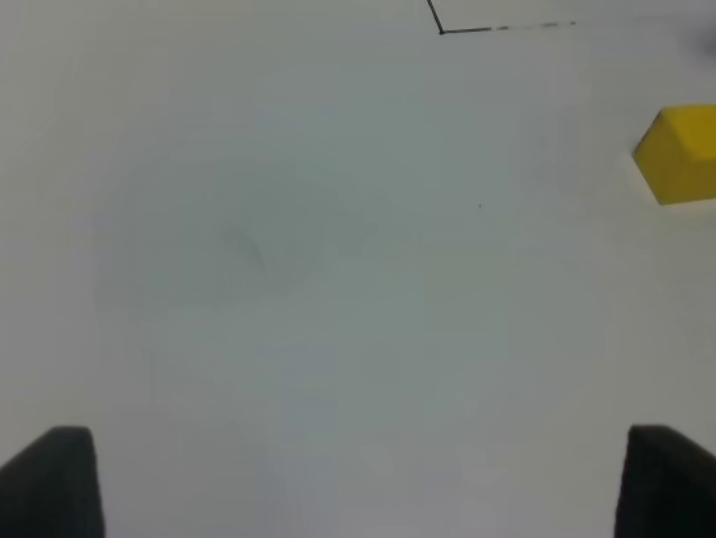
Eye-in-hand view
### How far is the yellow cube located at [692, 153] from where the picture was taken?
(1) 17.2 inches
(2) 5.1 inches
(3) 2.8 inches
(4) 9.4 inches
1

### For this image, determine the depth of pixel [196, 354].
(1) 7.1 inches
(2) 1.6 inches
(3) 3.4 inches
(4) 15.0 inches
4

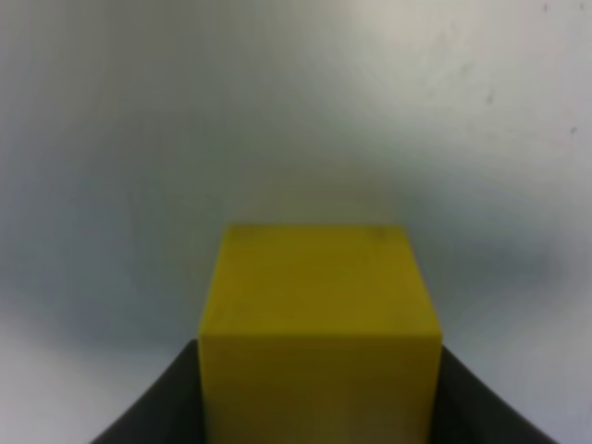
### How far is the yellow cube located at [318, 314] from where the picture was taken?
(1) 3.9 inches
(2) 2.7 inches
1

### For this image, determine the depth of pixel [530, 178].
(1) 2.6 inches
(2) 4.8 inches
2

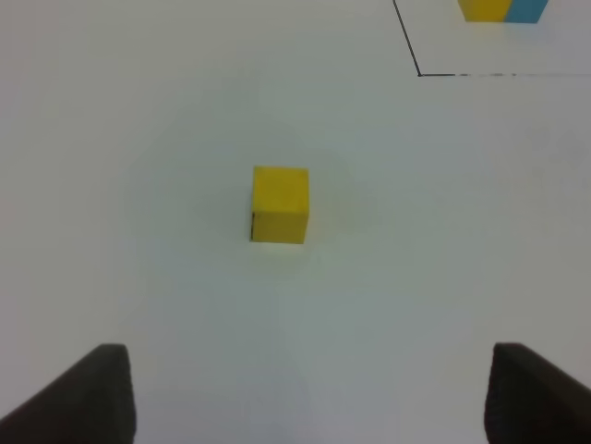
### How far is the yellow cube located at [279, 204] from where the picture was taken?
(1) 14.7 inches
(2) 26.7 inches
1

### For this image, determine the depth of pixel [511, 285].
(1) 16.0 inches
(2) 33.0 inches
1

